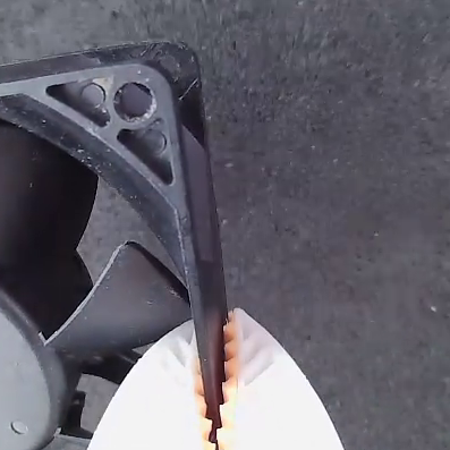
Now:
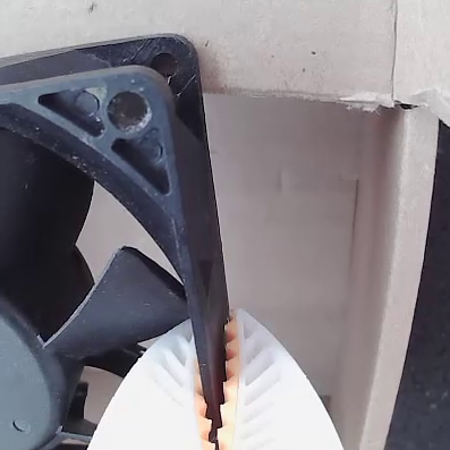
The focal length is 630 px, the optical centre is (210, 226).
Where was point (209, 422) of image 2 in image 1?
moved
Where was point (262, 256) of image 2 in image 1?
out of view
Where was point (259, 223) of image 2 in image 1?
out of view
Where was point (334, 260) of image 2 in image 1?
out of view
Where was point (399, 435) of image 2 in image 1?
out of view
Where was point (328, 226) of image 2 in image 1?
out of view
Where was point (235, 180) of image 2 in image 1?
out of view
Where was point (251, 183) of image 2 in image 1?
out of view
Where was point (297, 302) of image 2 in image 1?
out of view
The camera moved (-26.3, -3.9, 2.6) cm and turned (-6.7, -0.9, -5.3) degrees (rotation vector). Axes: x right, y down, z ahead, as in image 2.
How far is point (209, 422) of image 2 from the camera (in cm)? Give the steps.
Match in image 1: it moved, so can't triangulate
Estimated depth ≈ 11.6 cm
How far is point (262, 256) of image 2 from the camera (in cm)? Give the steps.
Match in image 1: out of view, so can't triangulate
Estimated depth ≈ 20.8 cm
